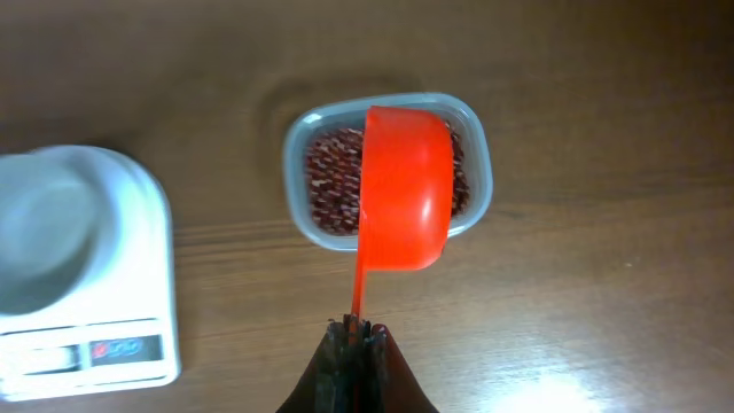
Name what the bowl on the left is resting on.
A white digital scale
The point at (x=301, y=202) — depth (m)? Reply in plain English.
Close to 0.296m.
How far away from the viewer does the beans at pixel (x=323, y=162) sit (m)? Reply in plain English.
Its depth is about 0.319m.
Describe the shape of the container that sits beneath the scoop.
It is roughly rectangular with rounded corners.
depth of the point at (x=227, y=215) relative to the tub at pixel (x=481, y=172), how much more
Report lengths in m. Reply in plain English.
I'd say 0.067m.
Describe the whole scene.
A black gripper holds an orange-red scoop over a small, pale container of dark reddish-brown beans on a brown wooden surface. To the left, a pale bowl sits on a white digital scale. Bright light reflects off the surface at the lower right.
